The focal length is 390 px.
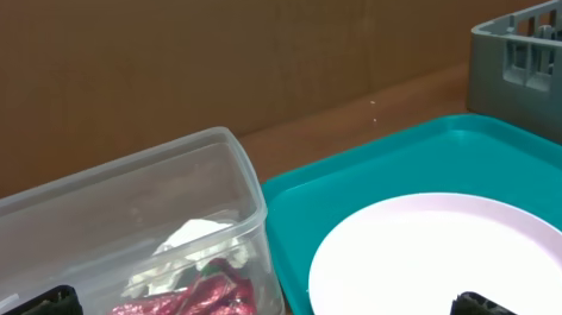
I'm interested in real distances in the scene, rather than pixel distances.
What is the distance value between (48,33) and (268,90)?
31.2cm

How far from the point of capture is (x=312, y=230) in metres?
0.382

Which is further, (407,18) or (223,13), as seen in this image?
(407,18)

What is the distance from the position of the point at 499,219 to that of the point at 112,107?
504 mm

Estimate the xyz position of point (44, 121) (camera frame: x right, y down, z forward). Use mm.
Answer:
(-339, -51, 541)

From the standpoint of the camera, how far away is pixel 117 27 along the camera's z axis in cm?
51.9

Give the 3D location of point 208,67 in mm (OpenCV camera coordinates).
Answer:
(-107, -133, 573)

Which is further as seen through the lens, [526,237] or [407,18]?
[407,18]

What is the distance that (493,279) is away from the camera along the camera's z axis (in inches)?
10.82

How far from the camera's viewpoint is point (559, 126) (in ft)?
1.344

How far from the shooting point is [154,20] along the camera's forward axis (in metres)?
0.528

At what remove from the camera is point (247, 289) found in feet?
0.986

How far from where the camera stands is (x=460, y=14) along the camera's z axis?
0.654 meters

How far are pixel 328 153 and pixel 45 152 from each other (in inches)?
16.26

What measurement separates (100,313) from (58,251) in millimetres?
147

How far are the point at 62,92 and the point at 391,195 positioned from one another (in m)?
0.459

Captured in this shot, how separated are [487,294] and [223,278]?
0.625 ft

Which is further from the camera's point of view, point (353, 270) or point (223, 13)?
point (223, 13)

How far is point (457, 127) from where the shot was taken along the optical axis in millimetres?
481

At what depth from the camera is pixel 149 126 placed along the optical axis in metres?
0.585

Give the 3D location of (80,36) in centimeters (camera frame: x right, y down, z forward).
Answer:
(-26.8, -16.2, 51.1)

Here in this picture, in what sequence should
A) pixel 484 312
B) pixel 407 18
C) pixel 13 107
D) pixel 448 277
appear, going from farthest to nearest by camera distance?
pixel 407 18 → pixel 13 107 → pixel 448 277 → pixel 484 312

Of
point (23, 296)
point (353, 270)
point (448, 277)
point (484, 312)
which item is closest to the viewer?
point (484, 312)
